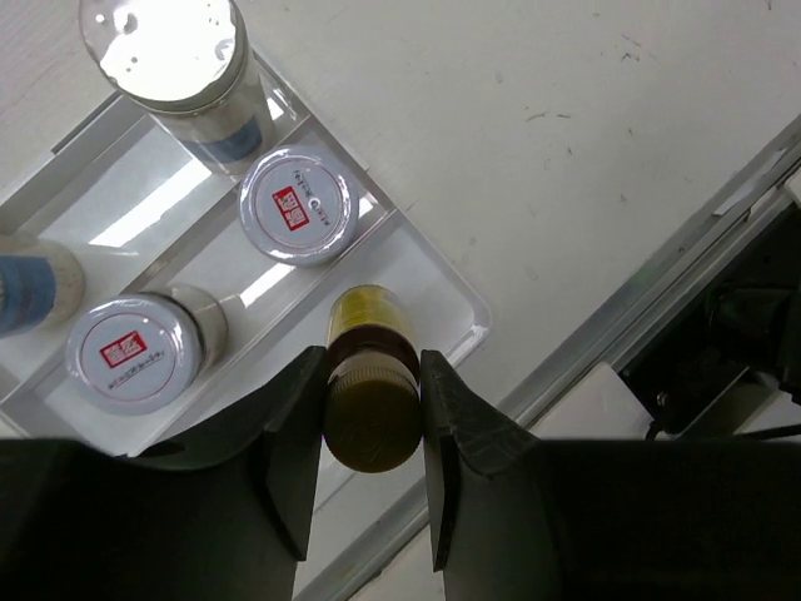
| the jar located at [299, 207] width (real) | 6.0 centimetres |
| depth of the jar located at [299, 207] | 24.9 centimetres |
